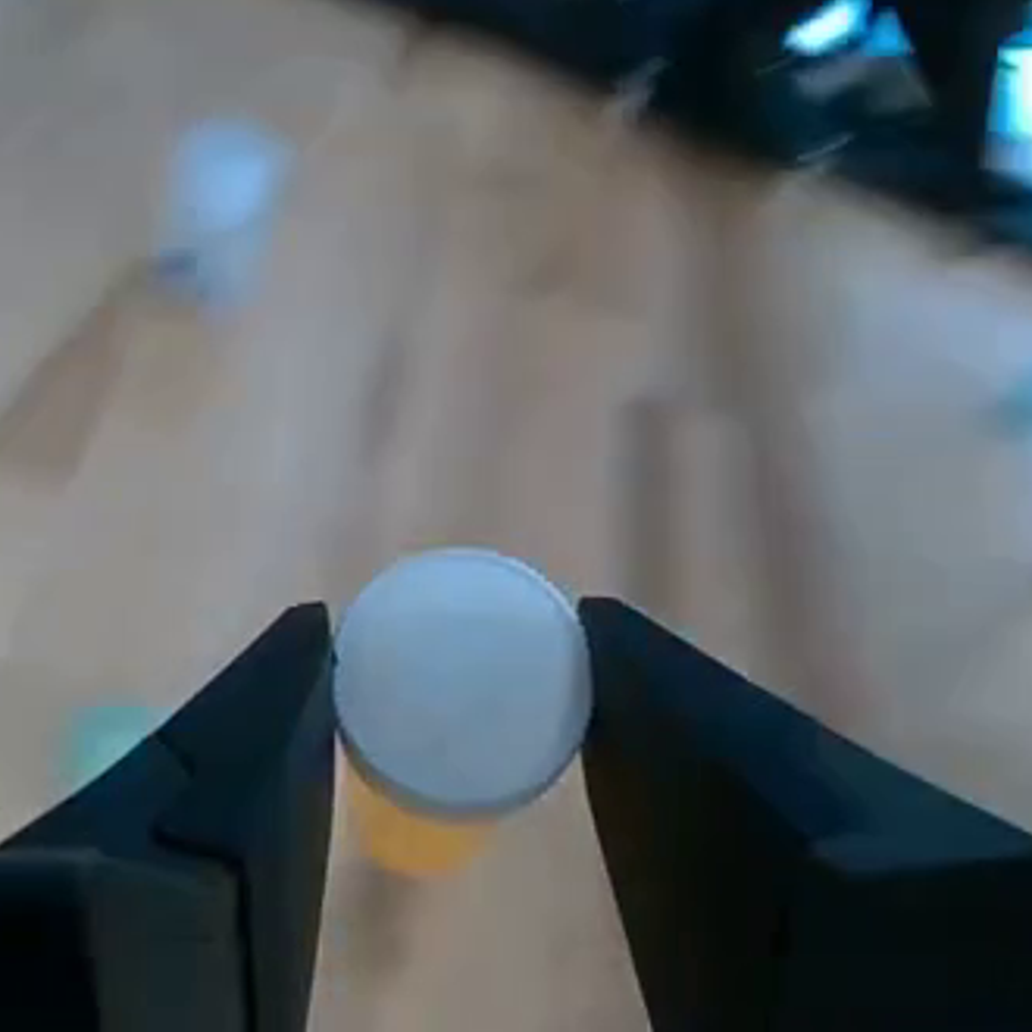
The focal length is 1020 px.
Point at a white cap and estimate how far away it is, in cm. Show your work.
Position in the image: (461, 677)
Opposite edges: (462, 548), (462, 817)
Span in the image = 817 - 548 = 269 px
Physical span ≈ 2.5 cm
Distance = focal length * physical span / span in the image = 1020 * 2.5 / 269 = 9.5 cm
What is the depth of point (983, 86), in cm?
26.7
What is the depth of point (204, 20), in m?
0.481
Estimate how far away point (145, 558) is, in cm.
29.7
